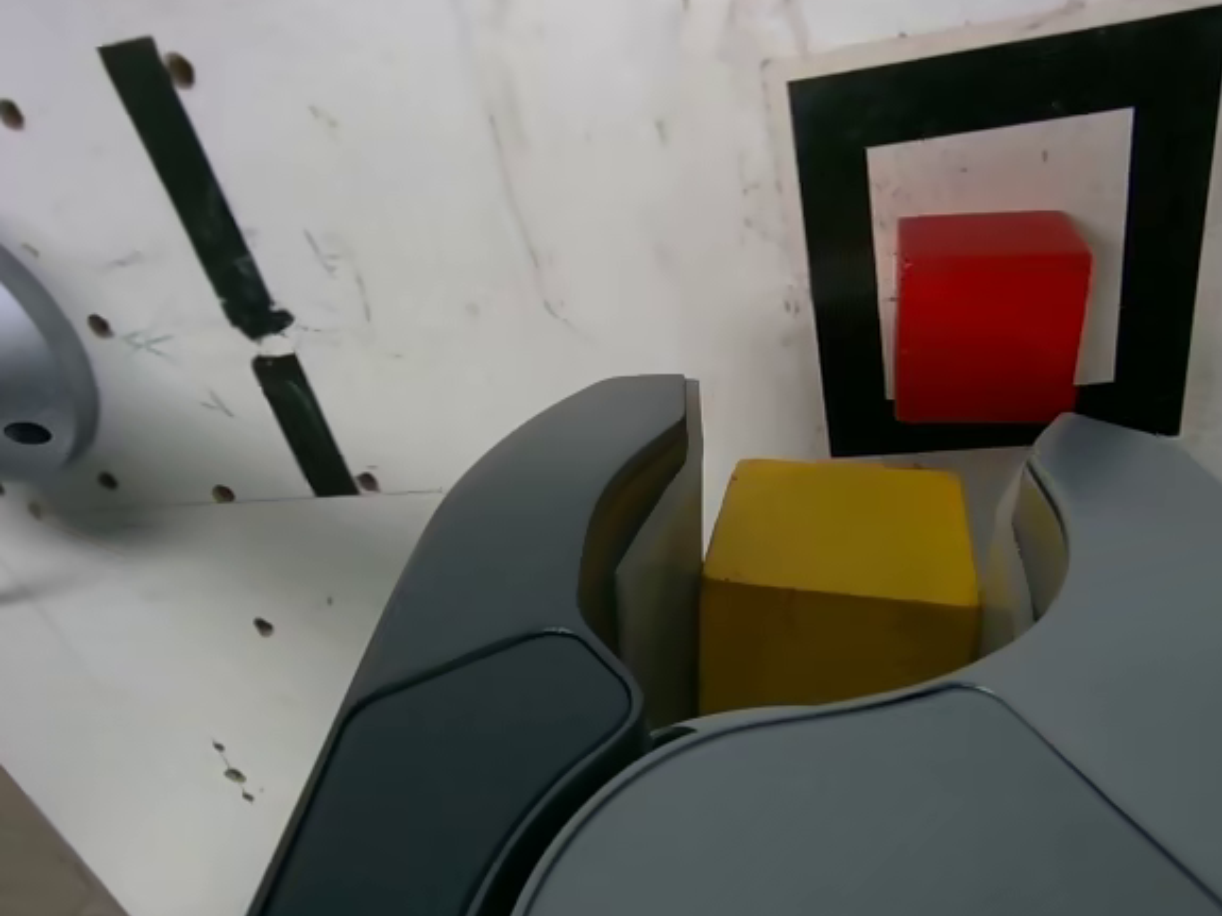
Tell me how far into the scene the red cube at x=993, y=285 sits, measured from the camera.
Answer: Around 17.8 centimeters.
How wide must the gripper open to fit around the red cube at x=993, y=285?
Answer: 3.9 centimeters or so.
